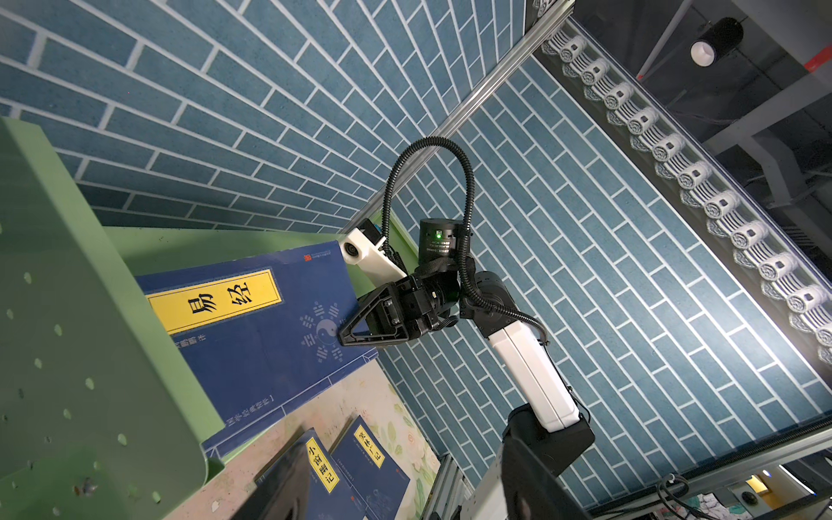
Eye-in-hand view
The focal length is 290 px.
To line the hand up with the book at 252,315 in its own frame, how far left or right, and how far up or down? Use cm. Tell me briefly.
Move 13.1 centimeters left and 5.0 centimeters down.
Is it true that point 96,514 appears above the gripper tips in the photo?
No.
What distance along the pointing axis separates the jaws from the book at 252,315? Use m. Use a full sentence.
The approach-axis offset between the TCP and the book at 252,315 is 0.158 meters.
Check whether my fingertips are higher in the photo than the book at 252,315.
No.
